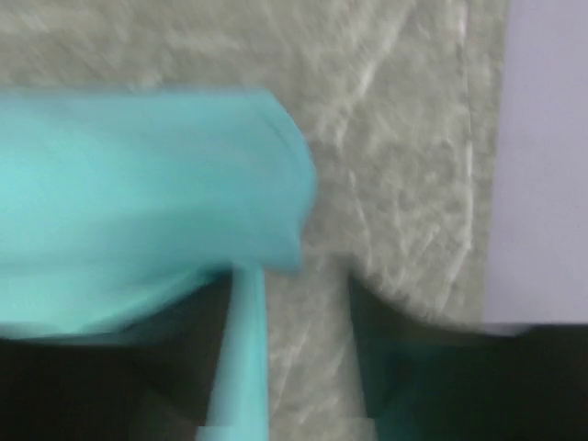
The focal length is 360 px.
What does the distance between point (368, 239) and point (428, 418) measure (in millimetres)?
223

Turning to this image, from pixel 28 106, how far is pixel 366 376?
17.4 centimetres

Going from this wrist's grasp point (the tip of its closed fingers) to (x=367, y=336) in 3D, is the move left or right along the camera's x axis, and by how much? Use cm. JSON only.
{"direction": "right", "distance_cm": 2.2}

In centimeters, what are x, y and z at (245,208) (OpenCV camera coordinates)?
(-3.3, -0.6, 21.1)

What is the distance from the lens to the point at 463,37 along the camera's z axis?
28.7cm

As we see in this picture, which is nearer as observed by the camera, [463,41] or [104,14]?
[104,14]

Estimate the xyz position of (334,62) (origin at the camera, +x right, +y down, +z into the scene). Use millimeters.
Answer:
(21, -101, 232)

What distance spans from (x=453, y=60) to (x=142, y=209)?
0.257m

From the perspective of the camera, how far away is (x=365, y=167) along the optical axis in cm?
26.1

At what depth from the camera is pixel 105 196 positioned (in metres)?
0.171

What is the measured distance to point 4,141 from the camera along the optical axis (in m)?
0.150

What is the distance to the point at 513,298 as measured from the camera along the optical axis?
1.221ft

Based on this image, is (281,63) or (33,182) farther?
(281,63)

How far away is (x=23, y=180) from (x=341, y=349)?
233mm

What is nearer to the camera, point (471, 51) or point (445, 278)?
point (471, 51)

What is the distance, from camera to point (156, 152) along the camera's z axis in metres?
0.179

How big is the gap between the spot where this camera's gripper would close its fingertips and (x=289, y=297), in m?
0.107

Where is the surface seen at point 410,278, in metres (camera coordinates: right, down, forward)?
(0.093, 0.051, 0.309)

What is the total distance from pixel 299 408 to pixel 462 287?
19.2 centimetres

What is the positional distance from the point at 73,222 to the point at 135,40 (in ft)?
0.304

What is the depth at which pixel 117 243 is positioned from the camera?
0.178 metres

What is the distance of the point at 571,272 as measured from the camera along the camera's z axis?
0.322 metres

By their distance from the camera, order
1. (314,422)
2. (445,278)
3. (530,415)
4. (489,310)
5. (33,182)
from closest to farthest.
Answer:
(530,415)
(33,182)
(314,422)
(445,278)
(489,310)

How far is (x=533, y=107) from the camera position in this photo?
0.325 m

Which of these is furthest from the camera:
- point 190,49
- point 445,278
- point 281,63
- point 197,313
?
point 445,278

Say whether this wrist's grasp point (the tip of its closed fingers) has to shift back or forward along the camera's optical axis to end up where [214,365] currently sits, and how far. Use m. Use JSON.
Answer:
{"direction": "back", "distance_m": 0.038}

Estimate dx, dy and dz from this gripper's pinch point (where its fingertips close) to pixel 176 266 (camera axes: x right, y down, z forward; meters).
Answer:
(-0.063, 0.008, 0.048)
